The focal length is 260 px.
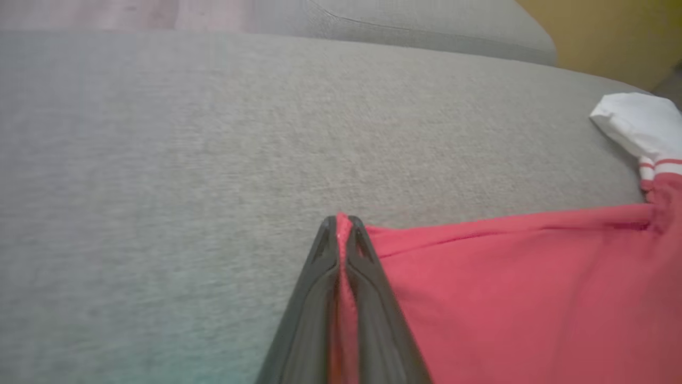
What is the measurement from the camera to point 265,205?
11.0cm

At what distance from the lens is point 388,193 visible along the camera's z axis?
126mm

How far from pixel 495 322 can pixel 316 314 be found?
0.234 feet

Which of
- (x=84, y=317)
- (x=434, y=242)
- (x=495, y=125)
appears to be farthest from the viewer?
(x=495, y=125)

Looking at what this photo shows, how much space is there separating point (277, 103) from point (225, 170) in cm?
5.7

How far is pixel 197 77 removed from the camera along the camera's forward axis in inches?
5.94

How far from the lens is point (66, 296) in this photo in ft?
0.256

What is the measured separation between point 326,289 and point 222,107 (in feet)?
0.388

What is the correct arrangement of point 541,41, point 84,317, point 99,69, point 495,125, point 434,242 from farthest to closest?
point 541,41 > point 495,125 > point 99,69 > point 434,242 > point 84,317

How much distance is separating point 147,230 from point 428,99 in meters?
0.182

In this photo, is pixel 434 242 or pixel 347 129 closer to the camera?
pixel 434 242

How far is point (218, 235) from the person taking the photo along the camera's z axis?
3.89 inches

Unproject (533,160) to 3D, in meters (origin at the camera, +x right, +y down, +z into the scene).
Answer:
(0.125, -0.028, 0.166)

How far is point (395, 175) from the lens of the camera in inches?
5.28

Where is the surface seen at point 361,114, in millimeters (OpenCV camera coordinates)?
(12, -54, 158)

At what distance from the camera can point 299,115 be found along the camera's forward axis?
146mm

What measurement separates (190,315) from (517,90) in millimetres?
291

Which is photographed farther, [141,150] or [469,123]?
[469,123]

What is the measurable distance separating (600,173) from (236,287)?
243mm

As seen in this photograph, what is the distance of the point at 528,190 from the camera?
14.9 centimetres

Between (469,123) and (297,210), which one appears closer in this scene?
(297,210)

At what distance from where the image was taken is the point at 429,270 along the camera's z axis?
103mm

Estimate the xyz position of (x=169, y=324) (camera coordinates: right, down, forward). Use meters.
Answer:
(-0.054, 0.038, 0.080)
